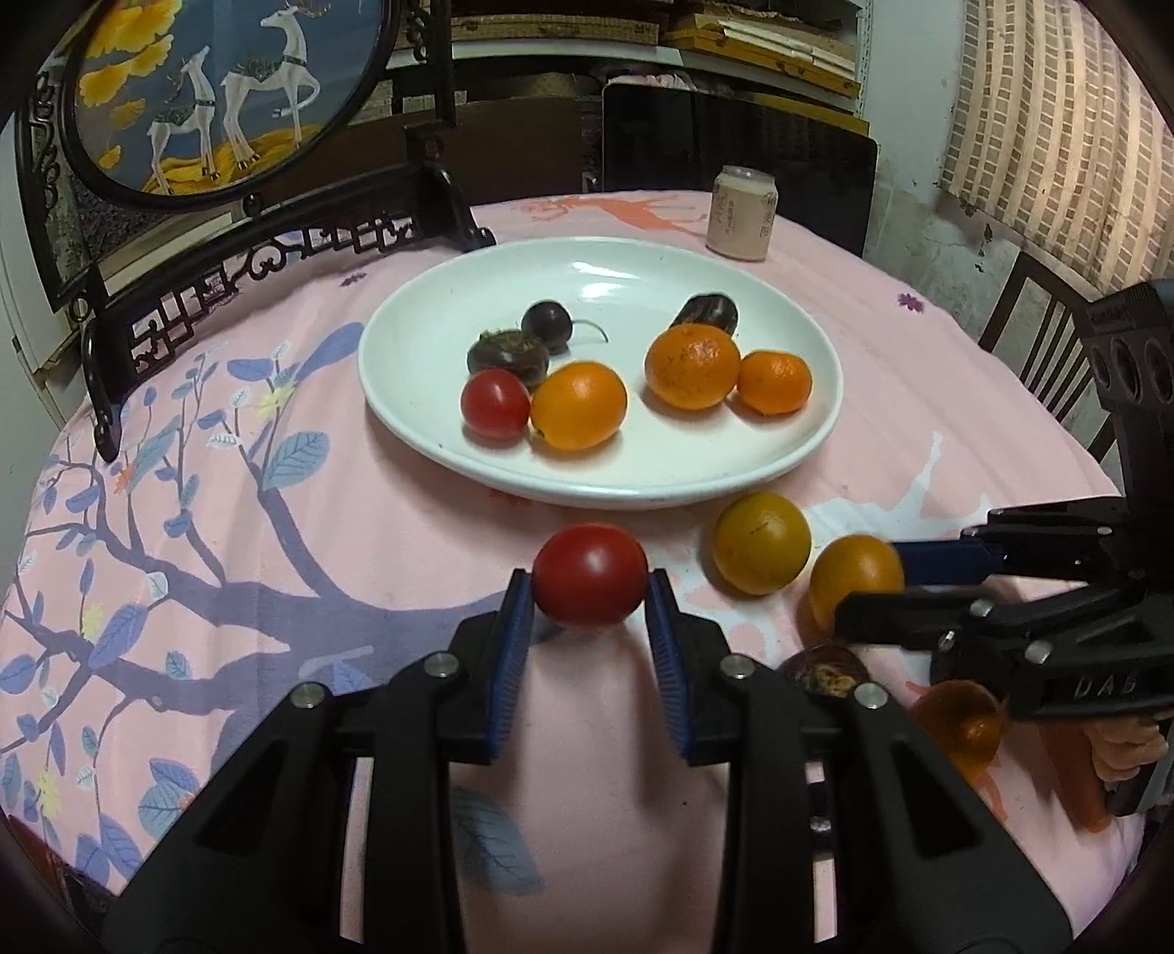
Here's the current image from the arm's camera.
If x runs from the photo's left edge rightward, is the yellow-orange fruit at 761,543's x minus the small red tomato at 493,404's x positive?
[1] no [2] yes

[2]

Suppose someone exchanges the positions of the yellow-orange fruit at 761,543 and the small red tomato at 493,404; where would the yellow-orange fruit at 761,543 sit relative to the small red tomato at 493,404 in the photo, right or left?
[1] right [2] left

[2]

